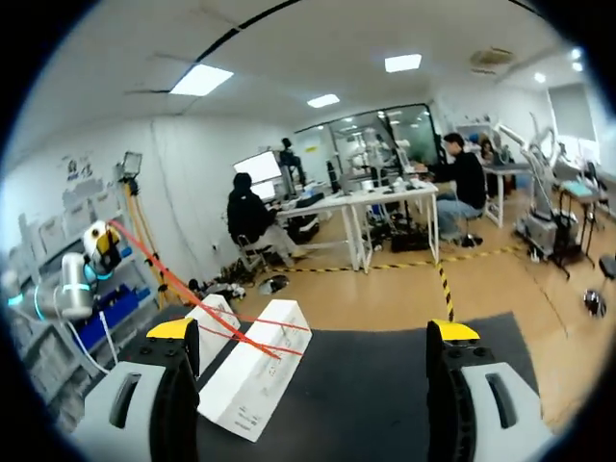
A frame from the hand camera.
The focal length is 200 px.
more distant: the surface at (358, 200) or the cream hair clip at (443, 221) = Cream hair clip not found.
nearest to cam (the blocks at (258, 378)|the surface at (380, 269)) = The blocks at (258, 378).
